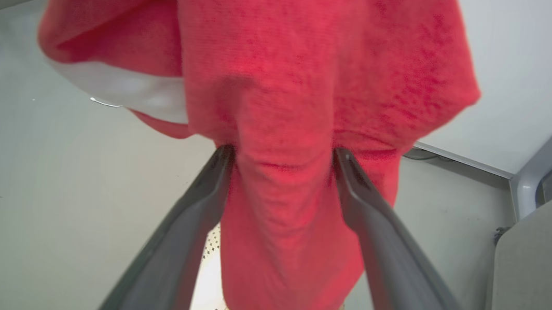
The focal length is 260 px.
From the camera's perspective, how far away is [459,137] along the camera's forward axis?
1.997 ft

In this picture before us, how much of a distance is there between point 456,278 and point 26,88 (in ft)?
5.168

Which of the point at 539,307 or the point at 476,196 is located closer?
the point at 539,307

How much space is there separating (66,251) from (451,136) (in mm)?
952

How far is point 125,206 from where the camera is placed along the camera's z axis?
649 mm

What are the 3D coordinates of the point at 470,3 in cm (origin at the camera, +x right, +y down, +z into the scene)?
(36.2, -28.1, 42.9)

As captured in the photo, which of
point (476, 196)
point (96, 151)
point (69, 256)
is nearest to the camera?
point (69, 256)

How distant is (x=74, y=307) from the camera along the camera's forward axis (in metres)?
0.502

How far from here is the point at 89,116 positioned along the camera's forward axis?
89.2cm

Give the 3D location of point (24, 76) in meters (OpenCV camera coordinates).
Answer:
(-1.073, -0.331, 1.050)

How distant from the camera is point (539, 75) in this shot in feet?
1.447

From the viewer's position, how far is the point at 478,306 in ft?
1.562

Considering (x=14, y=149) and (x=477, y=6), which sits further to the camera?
(x=14, y=149)

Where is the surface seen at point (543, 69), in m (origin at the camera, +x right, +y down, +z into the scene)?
(0.509, -0.161, 0.431)

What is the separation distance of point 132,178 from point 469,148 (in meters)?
0.890

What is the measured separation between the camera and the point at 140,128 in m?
0.841

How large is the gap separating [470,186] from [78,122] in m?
1.245

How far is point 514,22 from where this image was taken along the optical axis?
411 millimetres

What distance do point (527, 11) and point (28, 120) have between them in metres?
1.420

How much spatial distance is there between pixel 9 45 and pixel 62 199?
1.026 m

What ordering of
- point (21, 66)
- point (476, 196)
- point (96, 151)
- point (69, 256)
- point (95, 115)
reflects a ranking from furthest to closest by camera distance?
point (21, 66) → point (95, 115) → point (96, 151) → point (476, 196) → point (69, 256)

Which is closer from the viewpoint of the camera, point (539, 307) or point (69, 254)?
point (539, 307)

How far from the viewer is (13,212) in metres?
0.644
